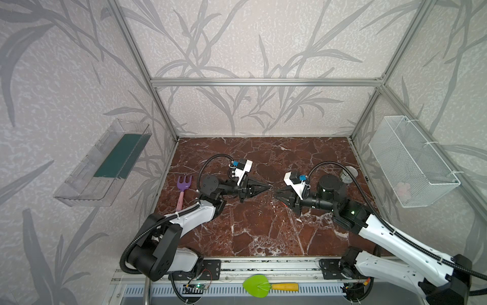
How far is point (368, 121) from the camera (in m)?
1.129
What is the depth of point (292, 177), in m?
0.564
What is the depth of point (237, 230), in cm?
85.7
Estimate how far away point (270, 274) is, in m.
0.749
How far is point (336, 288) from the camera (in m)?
0.721
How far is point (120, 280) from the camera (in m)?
0.732
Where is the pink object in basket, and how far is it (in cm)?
(402, 188), 75.2 cm
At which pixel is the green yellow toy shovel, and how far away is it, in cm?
(258, 286), 70.1 cm
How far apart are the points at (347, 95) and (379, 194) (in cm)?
57.7
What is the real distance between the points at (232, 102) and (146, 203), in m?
0.712
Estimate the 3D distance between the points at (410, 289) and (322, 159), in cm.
72.1
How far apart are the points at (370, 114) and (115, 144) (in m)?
1.312
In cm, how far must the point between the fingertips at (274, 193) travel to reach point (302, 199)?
11.0
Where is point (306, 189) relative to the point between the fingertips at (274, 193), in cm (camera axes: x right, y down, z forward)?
8.7, -3.3, -9.6
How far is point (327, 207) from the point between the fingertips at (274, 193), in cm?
18.2
